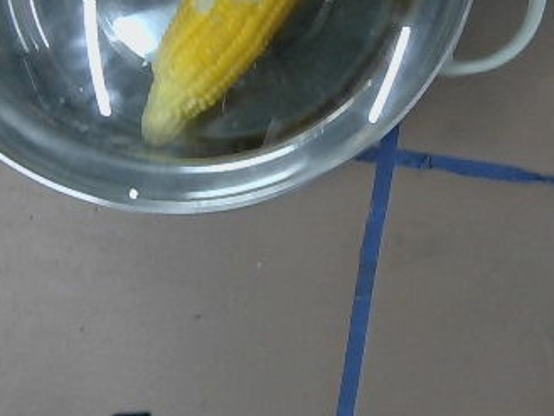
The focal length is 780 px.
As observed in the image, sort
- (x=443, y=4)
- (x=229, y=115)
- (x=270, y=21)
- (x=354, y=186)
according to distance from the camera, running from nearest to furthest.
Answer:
(x=443, y=4)
(x=270, y=21)
(x=229, y=115)
(x=354, y=186)

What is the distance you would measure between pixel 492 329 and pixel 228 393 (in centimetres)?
15.7

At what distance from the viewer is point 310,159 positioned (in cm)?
32.2

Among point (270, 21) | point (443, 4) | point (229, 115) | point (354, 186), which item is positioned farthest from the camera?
point (354, 186)

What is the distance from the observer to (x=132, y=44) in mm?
403

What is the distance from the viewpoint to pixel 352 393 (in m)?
0.461

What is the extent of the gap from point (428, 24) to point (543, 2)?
0.051m

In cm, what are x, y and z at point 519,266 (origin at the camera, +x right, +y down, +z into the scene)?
(14.0, 3.4, 44.8)

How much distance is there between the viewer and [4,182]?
0.463 metres

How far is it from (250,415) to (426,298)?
0.402 feet

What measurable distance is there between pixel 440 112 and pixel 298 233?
107 mm

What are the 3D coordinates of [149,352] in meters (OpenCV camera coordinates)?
(-0.073, 0.083, 0.467)

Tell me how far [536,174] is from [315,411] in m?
0.187

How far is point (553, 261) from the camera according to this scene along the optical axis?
44.6cm

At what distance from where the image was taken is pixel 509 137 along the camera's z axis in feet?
1.444

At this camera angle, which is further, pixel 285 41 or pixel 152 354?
pixel 152 354

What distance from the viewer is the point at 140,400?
47.0cm

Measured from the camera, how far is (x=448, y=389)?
458mm

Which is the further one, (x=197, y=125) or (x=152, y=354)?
(x=152, y=354)

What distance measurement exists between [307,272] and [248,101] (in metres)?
0.112

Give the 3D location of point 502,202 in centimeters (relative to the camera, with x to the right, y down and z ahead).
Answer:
(13.0, -0.3, 44.4)

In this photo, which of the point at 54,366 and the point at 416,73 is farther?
the point at 54,366

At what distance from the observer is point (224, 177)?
0.324 meters
